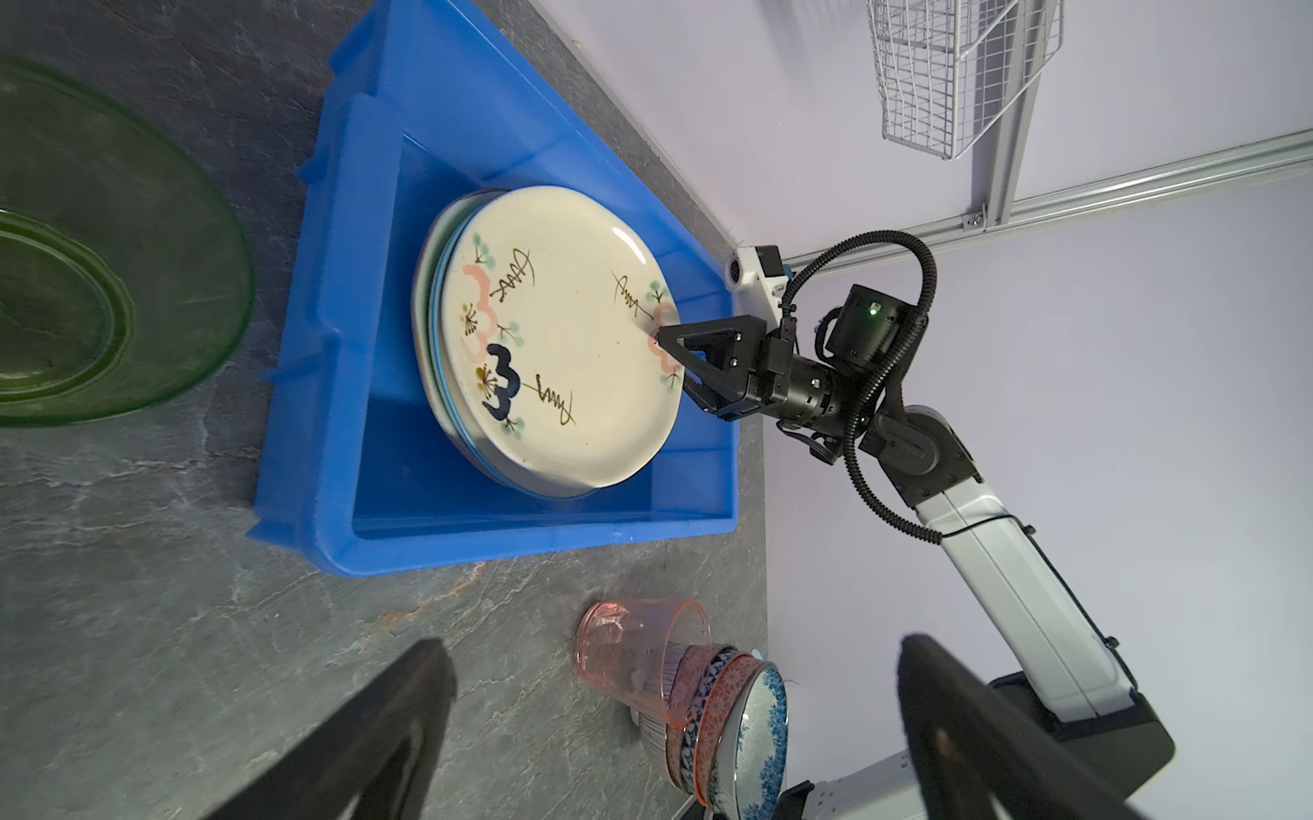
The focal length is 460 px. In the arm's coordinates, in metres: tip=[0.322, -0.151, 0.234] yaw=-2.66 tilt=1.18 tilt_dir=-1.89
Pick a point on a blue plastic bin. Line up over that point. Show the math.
Blue plastic bin: at (444, 121)
Spot straight below the gripper: (219, 595)
Gap right in the picture ≈ 0.046 m
Gap up in the picture ≈ 0.243 m
Picture right, in the arm's axes = (cos(yaw), sin(yaw)) = (cos(-2.66), sin(-2.66)) = (-0.886, -0.463)
Picture up, in the arm's axes = (-sin(yaw), cos(yaw)) = (0.463, -0.886)
Move = gap right * picture right + gap up * picture up = 0.046 * (-0.886, -0.463) + 0.243 * (0.463, -0.886) = (0.072, -0.237) m
New position = tip + move = (0.322, -0.151) + (0.072, -0.237) = (0.394, -0.388) m
Length of the move = sqrt(0.072^2 + (-0.237)^2) = 0.248 m
Lined up already (within 0.02 m)? 0.248 >= 0.02, so no
